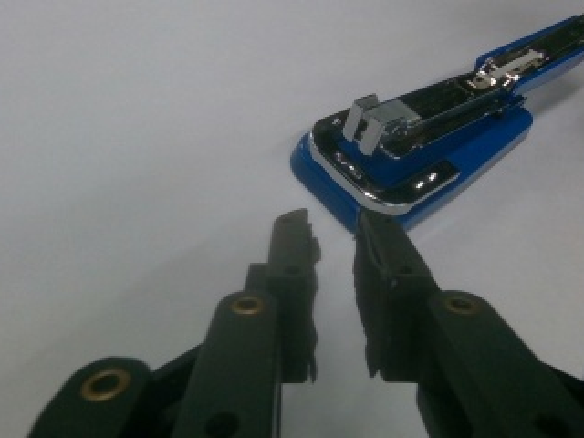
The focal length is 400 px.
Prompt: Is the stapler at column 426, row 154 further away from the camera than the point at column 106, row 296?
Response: Yes

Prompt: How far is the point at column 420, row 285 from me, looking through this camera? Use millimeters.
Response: 75

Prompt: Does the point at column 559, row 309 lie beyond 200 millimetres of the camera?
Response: No

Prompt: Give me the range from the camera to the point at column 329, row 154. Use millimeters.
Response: 155

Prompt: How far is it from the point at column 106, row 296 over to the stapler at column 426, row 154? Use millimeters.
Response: 132

